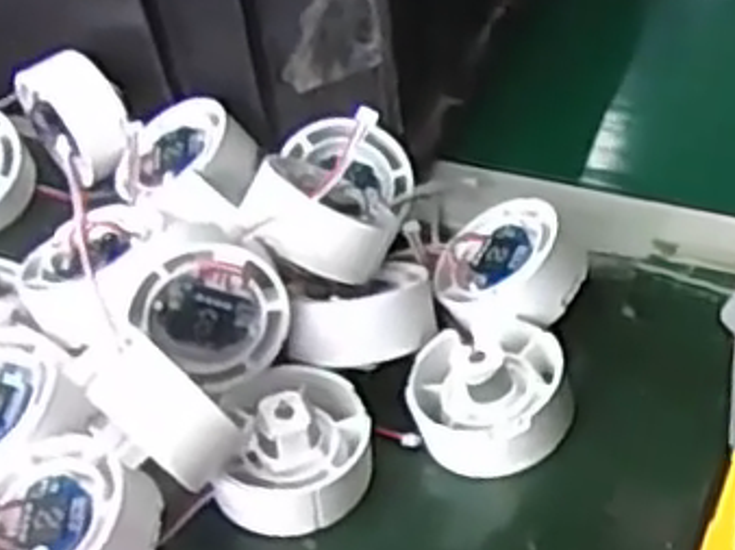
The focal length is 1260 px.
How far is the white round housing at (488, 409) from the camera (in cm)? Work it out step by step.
Endpoints: (405, 399), (573, 399)
Real span ≈ 5.8 cm
Apparent span = 573 − 405 = 168 px
Distance = focal length × real span ÷ apparent span = 1260 × 5.8 ÷ 168 = 43.5 cm
